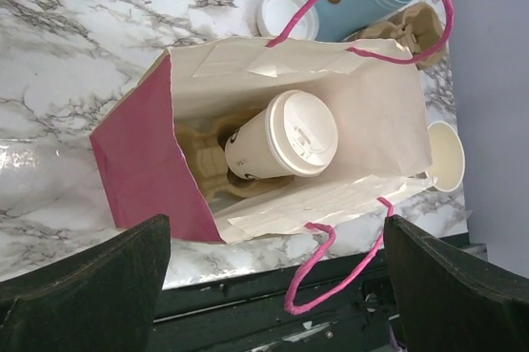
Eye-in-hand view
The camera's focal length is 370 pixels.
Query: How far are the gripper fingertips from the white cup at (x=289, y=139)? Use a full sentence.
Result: The white cup at (x=289, y=139) lies roughly 20.9 centimetres from the fingertips.
